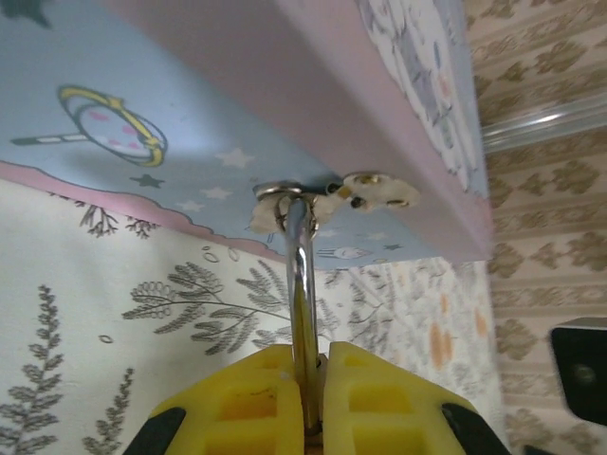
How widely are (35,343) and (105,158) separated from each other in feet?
0.140

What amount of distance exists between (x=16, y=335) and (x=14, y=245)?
18 millimetres

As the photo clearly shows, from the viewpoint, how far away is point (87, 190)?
80mm

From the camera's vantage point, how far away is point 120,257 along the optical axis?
0.094 meters

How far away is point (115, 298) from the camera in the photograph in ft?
0.297

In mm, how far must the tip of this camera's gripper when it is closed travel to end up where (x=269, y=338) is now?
46

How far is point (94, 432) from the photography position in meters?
0.082

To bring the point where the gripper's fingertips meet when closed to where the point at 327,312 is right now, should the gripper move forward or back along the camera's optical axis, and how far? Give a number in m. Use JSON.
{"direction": "forward", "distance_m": 0.079}

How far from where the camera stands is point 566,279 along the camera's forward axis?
2.016ft

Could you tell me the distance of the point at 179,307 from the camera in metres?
0.106

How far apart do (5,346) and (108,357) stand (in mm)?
21

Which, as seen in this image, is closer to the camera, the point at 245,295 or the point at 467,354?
the point at 245,295

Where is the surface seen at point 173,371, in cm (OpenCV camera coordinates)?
(-3.7, 3.9, 10.1)

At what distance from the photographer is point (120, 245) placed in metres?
0.094

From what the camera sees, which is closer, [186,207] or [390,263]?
[186,207]

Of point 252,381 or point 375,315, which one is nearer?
point 252,381

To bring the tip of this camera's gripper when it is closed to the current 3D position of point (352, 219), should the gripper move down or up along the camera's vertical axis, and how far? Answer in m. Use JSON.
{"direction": "up", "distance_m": 0.037}

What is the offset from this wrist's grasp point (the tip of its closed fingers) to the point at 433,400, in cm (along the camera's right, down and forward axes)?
(2.0, -0.5, -3.0)

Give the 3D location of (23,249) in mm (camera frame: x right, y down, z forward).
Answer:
(-59, 5, 76)

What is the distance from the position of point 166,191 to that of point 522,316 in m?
0.700

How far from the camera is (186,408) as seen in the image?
63mm

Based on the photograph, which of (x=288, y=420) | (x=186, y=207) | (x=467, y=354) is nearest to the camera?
(x=288, y=420)

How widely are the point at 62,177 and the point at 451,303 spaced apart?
0.379 metres

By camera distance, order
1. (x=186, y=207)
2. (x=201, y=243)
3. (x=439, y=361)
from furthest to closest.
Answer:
(x=439, y=361) → (x=201, y=243) → (x=186, y=207)

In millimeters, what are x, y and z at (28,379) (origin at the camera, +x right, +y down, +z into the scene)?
(-56, 30, 73)

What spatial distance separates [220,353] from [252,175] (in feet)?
0.227

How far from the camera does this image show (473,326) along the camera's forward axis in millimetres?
460
